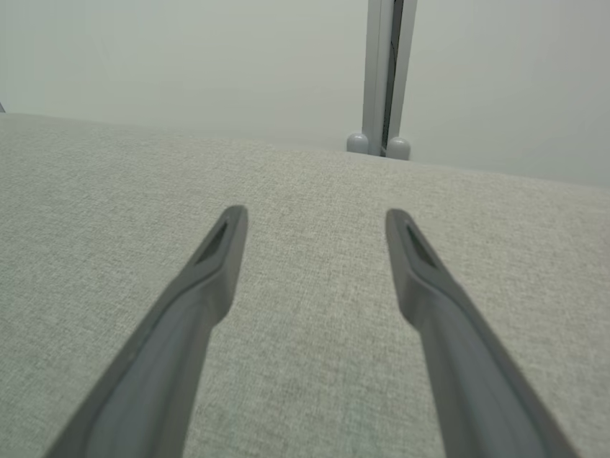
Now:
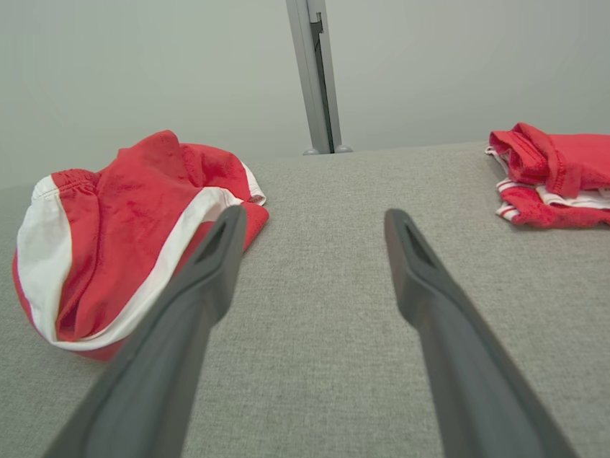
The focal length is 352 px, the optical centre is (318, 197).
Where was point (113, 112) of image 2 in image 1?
[136, 44]
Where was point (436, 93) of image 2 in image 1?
[537, 96]
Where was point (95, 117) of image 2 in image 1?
[116, 45]
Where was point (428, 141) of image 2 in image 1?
[508, 153]
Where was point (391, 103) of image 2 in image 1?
[474, 97]
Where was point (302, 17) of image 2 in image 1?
out of view
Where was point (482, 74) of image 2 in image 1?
[608, 84]
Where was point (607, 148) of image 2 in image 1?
out of view
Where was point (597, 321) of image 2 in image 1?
out of view
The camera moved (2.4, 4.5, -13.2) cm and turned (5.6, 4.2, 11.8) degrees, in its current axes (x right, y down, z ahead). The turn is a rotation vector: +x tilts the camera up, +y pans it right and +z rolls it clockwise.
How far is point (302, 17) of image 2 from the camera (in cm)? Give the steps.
Match in image 1: out of view, so can't triangulate
Depth by eye ≈ 63.8 cm
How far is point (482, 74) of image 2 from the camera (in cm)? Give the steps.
Match in image 1: (608, 84)
Lens distortion: too large to triangulate
Depth by eye ≈ 64.0 cm
